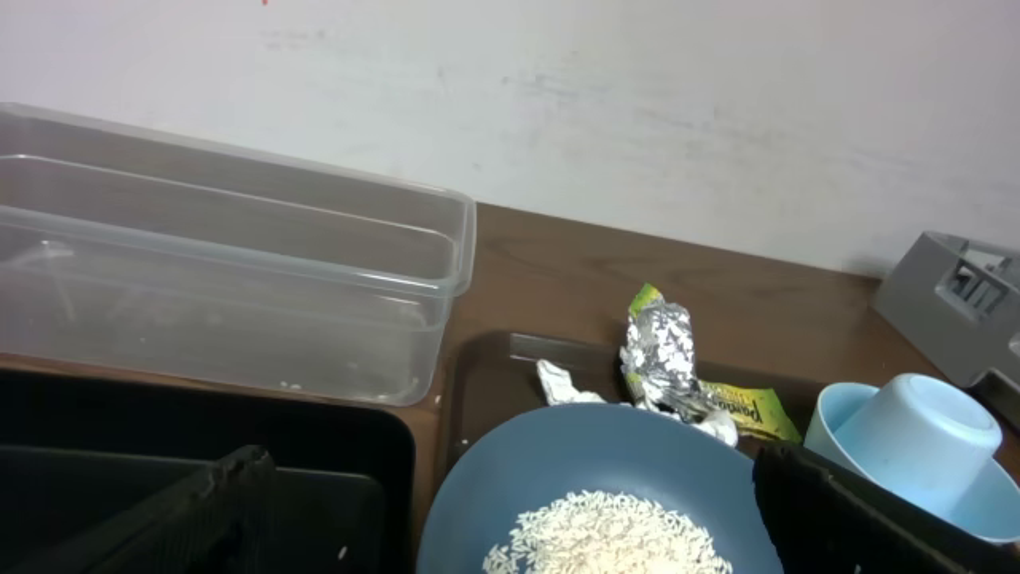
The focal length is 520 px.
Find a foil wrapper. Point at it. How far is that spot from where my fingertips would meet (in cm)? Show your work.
Where the fingertips would meet: pixel (509, 471), depth ≈ 9.5 cm
Foil wrapper: pixel (657, 356), depth ≈ 36.4 cm
Forward = object depth − fingertip depth = 36.4 − 9.5 = 26.9 cm
Right of the fingertips ≈ 10.1 cm
Down from the fingertips ≈ 1.4 cm
Straight-line distance = √(forward² + right² + down²) = √(26.9² + 10.1² + 1.4²) = 28.8 cm
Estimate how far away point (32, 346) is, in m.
0.28
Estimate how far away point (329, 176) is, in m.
0.36
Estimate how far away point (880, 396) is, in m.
0.31
